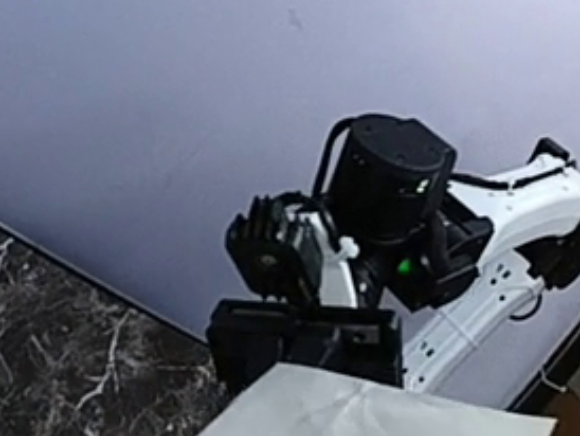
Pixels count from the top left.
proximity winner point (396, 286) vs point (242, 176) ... point (396, 286)
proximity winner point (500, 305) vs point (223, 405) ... point (500, 305)
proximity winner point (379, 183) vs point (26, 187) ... point (379, 183)
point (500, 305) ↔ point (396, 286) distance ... 24 centimetres
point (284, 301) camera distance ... 38 centimetres
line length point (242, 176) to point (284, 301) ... 51 centimetres
